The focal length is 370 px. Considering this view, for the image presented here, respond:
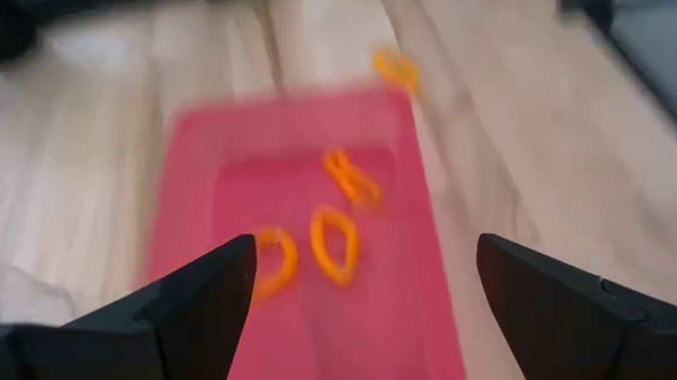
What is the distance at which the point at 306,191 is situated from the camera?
32.5 cm

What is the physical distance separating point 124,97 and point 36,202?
0.453 ft

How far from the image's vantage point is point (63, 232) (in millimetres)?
331

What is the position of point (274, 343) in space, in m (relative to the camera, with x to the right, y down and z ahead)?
(-0.046, 0.111, 0.266)

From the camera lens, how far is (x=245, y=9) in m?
0.463

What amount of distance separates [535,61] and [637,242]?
0.651ft

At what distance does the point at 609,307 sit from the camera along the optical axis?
6.4 centimetres

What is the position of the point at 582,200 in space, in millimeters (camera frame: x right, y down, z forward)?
(197, 9, 298)

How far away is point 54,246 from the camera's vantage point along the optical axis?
1.068ft

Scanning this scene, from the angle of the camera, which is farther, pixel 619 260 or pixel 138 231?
pixel 138 231

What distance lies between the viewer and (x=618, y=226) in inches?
11.19

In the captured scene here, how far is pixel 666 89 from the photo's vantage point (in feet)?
1.119

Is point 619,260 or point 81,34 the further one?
point 81,34

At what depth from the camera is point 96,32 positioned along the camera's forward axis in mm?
471

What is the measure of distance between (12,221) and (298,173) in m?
0.275

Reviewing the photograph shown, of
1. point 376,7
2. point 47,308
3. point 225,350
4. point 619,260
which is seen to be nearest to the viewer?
point 225,350

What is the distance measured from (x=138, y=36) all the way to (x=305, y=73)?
0.768ft

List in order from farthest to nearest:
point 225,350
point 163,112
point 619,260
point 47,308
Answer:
point 163,112 > point 47,308 > point 619,260 > point 225,350

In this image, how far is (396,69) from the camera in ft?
1.276

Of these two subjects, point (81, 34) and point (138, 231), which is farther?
point (81, 34)

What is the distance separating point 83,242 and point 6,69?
29.8 cm

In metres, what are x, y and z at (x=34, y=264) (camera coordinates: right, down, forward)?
(-0.265, 0.065, 0.318)

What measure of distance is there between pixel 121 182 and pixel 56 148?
0.100 m
